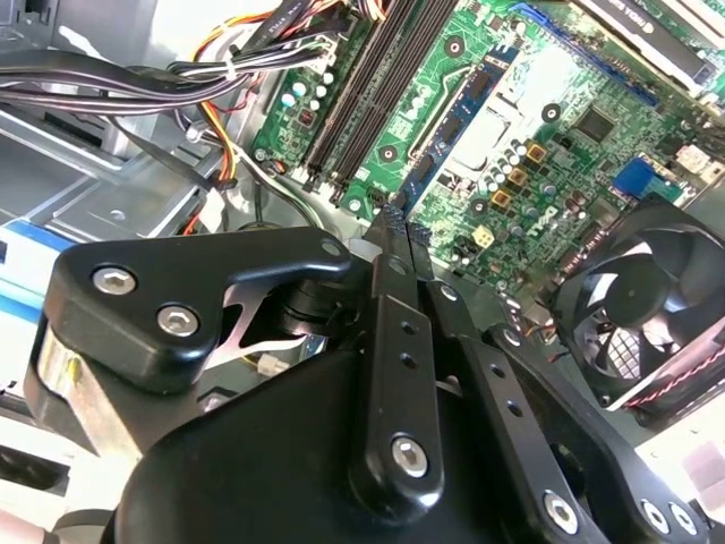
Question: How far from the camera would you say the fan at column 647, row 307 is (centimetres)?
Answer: 23 cm

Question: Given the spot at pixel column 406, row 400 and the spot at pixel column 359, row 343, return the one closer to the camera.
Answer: the spot at pixel column 406, row 400

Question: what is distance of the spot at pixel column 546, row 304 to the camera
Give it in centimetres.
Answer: 30 cm

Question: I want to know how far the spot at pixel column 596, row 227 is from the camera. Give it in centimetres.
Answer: 32 cm

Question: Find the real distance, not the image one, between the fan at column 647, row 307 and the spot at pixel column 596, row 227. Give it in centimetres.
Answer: 11 cm

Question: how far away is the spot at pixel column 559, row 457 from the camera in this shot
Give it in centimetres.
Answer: 10 cm

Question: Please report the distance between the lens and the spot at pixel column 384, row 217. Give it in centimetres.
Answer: 16 cm

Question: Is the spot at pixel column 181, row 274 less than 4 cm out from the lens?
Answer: nope

